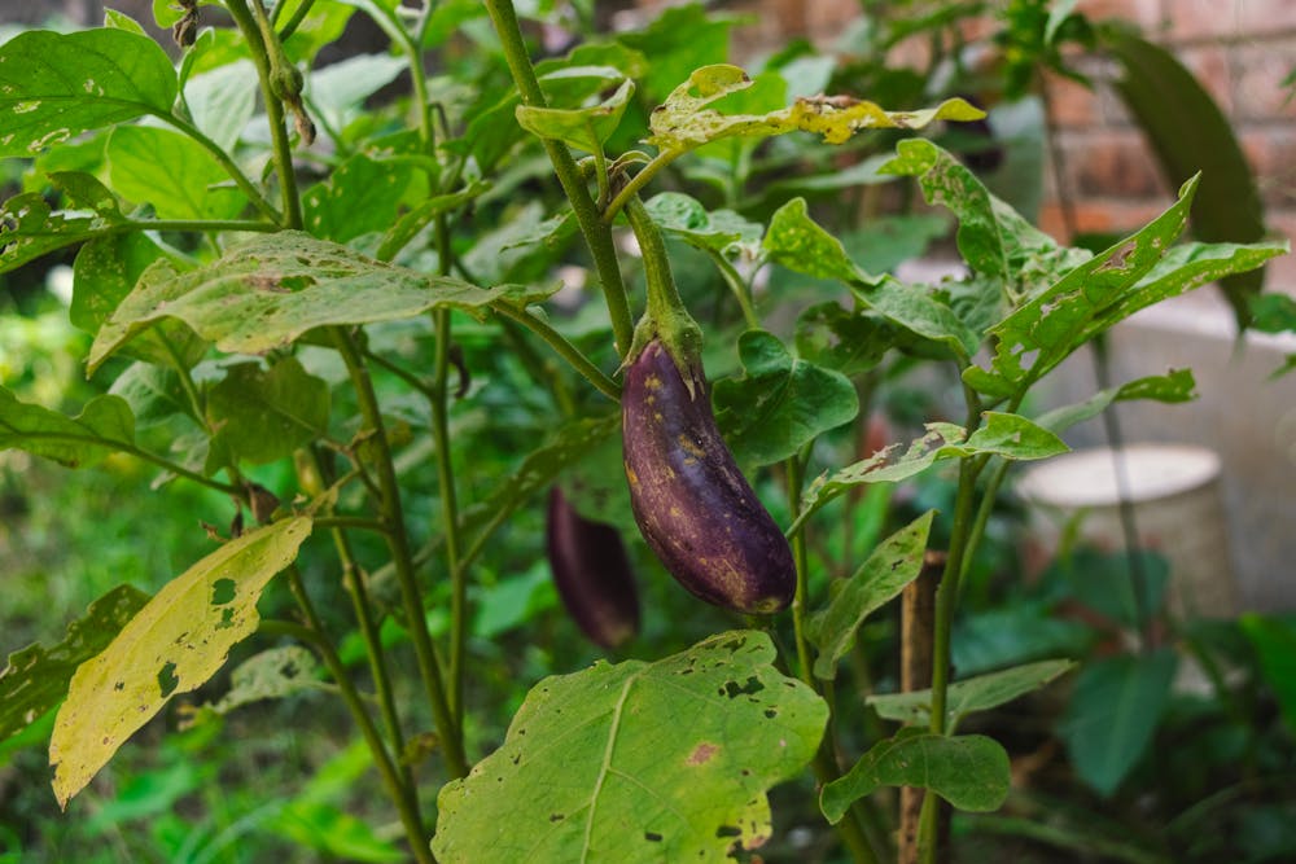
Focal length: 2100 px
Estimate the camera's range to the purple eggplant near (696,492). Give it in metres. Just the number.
0.916
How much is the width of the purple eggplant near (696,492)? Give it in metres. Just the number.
0.050
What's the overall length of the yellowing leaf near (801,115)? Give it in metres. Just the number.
0.137
